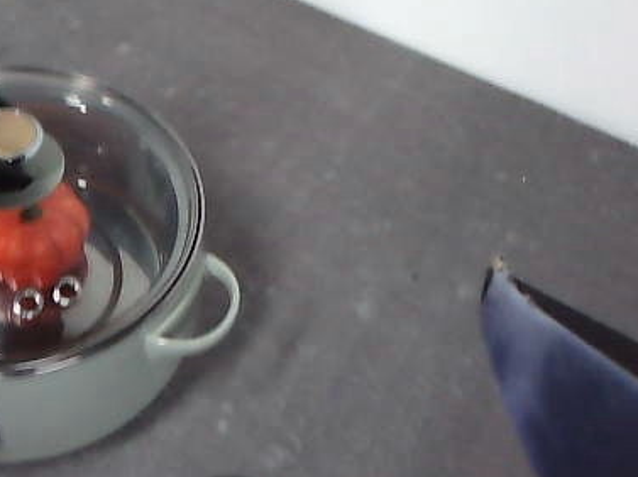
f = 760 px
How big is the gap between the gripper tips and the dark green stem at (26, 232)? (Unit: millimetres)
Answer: 396mm
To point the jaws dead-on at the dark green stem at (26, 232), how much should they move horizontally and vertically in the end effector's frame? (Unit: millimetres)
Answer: 127mm left, 169mm down
